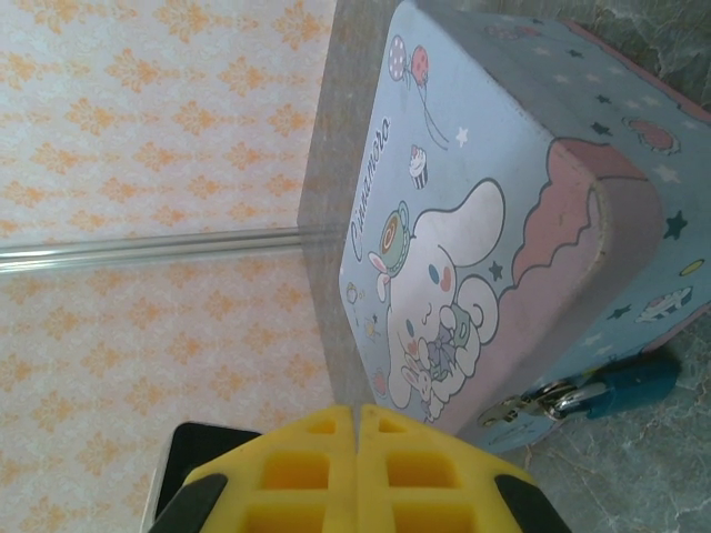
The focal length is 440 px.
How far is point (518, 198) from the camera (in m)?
0.109
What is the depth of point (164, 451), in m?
0.172
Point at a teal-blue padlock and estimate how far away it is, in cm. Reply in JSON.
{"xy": [640, 382], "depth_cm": 14.5}
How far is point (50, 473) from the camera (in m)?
0.596
